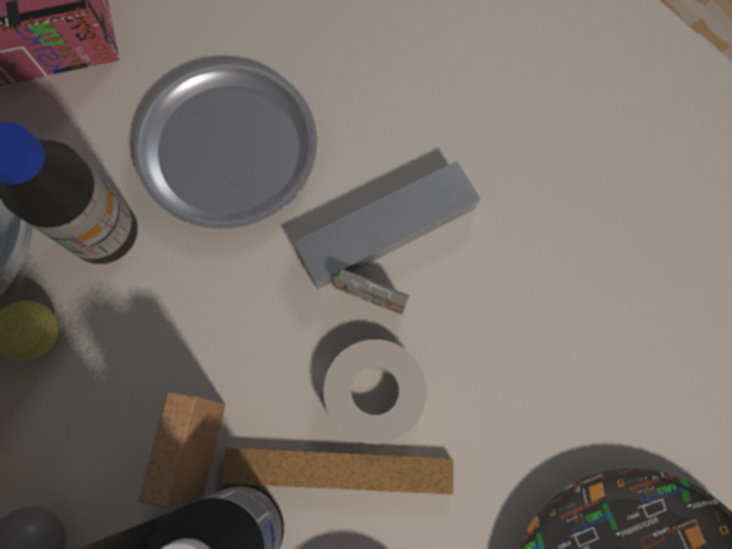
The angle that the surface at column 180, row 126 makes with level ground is 0°.
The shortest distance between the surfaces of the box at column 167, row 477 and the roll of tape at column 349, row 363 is 68 millimeters.
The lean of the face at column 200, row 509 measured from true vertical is 25°.
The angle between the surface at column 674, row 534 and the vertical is 90°.
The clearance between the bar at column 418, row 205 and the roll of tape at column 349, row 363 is 49 millimeters.
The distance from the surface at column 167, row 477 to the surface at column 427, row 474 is 168 millimeters.
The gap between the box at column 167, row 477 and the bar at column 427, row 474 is 8 millimeters.
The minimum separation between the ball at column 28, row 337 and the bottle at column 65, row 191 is 40 millimeters.
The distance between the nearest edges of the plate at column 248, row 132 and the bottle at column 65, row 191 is 17 millimeters.
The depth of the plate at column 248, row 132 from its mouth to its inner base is 11 millimeters.
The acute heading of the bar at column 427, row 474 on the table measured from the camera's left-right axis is 3°.
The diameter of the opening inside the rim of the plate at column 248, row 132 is 129 millimeters.
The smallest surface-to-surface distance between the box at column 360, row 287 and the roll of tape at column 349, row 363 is 24 millimeters.
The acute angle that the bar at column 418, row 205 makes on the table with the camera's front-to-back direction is 57°.
